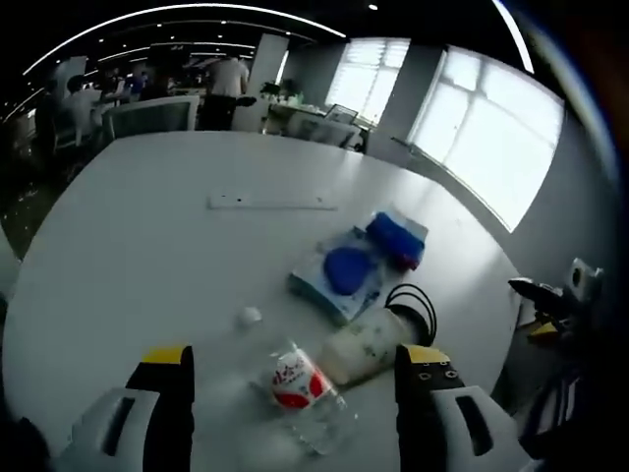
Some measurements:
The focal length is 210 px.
camera range to the spot at pixel (173,295) (inches)	9.0
farther from camera (the spot at pixel (133,273) vs the spot at pixel (416,238))	spot at pixel (416,238)
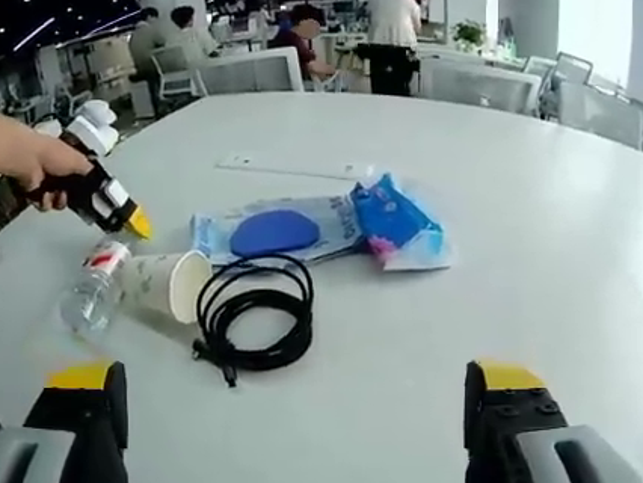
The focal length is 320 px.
camera range to the spot at pixel (480,338) (inches)	11.4
farther from camera (the spot at pixel (203,397) vs the spot at pixel (23,249))	spot at pixel (23,249)
